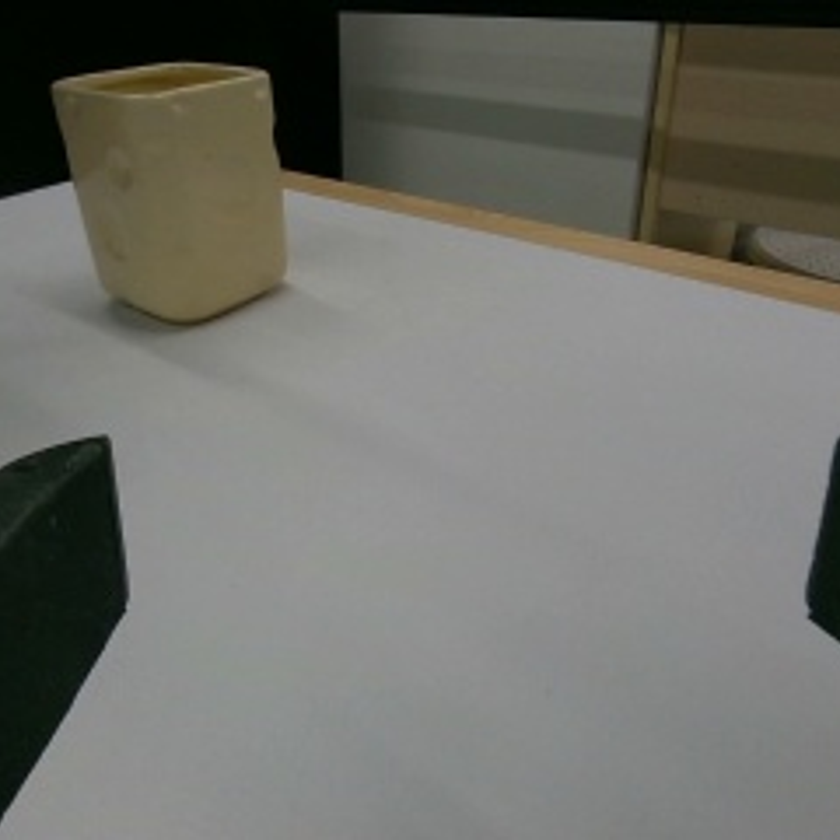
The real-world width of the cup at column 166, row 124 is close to 9.6 centimetres.
